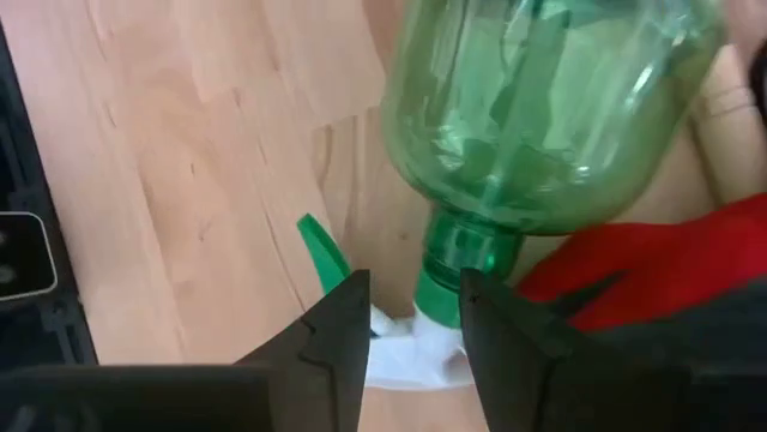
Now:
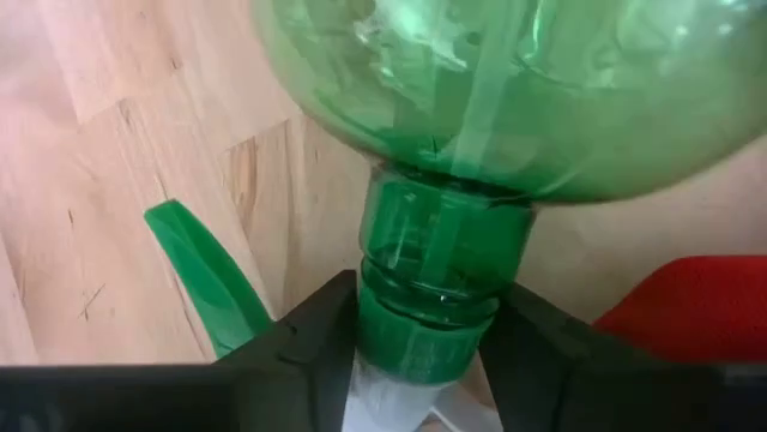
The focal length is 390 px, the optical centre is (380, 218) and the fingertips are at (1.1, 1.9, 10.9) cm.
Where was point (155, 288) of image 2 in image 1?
[251, 221]
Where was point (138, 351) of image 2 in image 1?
[239, 266]
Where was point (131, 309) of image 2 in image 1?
[234, 235]
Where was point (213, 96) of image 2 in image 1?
[303, 93]
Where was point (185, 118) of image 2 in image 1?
[281, 105]
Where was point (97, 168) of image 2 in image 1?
[213, 135]
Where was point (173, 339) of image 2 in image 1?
[263, 257]
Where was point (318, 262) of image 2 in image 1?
[370, 210]
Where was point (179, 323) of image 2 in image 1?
[268, 246]
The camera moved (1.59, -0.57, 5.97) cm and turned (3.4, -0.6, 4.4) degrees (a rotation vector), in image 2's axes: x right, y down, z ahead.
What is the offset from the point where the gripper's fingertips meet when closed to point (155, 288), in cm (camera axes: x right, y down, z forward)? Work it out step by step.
Same point in image 1: (251, 221)
Lens distortion: small
Without the rotation = (251, 221) rotated by (-3.4, 0.6, -4.4) degrees = (257, 254)
Parallax in x = 257 - 155 = 102 px
Pixels from centre = 257 - 380 = -123 px
Depth = (focal length · move right - pixels from centre · move ahead) / parallax = (390 · 1.59 - (-123) · 5.97) / 102 = (620.1 - (-734.31)) / 102 = 1354.41 / 102 = 13.3 cm
Right of the camera = (x - centre x) · depth / focal length = (155 - 380) · 13.3 / 390 = -7.7 cm
Down from the camera = (y - centre y) · depth / focal length = (288 - 218) · 13.3 / 390 = 2.4 cm
From the fingertips = (right, down, depth) - fingertips = (-7.7, 2.4, 13.3) - (1.1, 1.9, 10.9) = (-8.8, 0.5, 2.4) cm
Would the fingertips close on that exact spot? no
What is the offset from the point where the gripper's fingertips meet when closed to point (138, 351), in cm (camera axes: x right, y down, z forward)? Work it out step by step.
Same point in image 1: (239, 266)
Lens distortion: small
Without the rotation = (239, 266) rotated by (-3.4, 0.6, -4.4) degrees = (247, 300)
Parallax in x = 247 - 138 = 109 px
Pixels from centre = 247 - 380 = -133 px
Depth = (focal length · move right - pixels from centre · move ahead) / parallax = (390 · 1.59 - (-133) · 5.97) / 109 = (620.1 - (-794.01)) / 109 = 1414.11 / 109 = 13.0 cm
Right of the camera = (x - centre x) · depth / focal length = (138 - 380) · 13.0 / 390 = -8.1 cm
Down from the camera = (y - centre y) · depth / focal length = (351 - 218) · 13.0 / 390 = 4.4 cm
From the fingertips = (right, down, depth) - fingertips = (-8.1, 4.4, 13.0) - (1.1, 1.9, 10.9) = (-9.2, 2.5, 2.1) cm
Would the fingertips close on that exact spot? no
